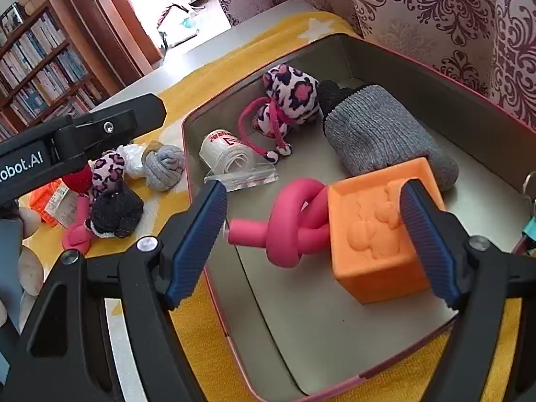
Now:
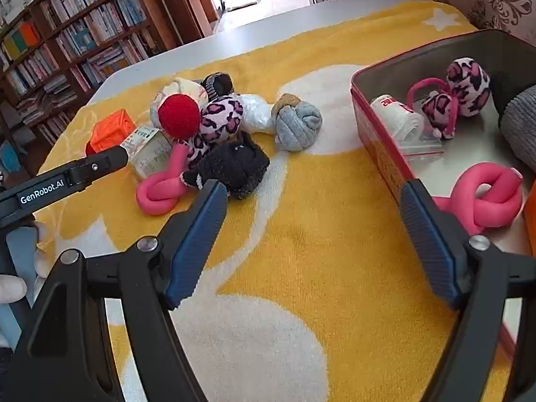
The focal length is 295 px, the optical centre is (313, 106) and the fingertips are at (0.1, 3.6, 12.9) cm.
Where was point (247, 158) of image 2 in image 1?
[119, 203]
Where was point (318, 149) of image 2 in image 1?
[180, 187]
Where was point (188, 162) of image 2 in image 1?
[90, 210]
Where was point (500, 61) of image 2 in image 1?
[353, 64]
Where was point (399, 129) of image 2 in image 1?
[217, 163]
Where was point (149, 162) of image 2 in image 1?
[68, 214]
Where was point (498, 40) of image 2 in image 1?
[339, 44]
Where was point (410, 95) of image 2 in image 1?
[240, 124]
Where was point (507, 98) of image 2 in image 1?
[328, 111]
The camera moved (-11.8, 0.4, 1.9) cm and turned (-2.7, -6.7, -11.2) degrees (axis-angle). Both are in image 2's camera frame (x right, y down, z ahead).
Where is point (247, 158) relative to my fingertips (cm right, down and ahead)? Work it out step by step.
Same point in image 1: (119, 203)
Lens distortion: too large to triangulate
Depth by eye ≈ 23.0 cm
Right of the camera ≈ -5.3 cm
Down from the camera ≈ 4.1 cm
Offset = (right, down, depth) − fingertips = (-5.3, 4.1, 23.0) − (0.1, 3.6, 12.9) = (-5.4, 0.5, 10.1) cm
If I closed now, would that point be between the fingertips? no
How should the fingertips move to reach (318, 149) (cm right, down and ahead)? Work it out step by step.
Same point in image 1: (180, 187)
Lens distortion: too large to triangulate
Depth by eye ≈ 26.7 cm
Right of the camera = (x − centre x) × depth / focal length = (318 − 313) × 26.7 / 295 = 0.5 cm
Down from the camera = (y − centre y) × depth / focal length = (149 − 106) × 26.7 / 295 = 3.9 cm
Offset = (right, down, depth) − fingertips = (0.5, 3.9, 26.7) − (0.1, 3.6, 12.9) = (0.4, 0.3, 13.8) cm
If I closed now, would that point be between the fingertips? no
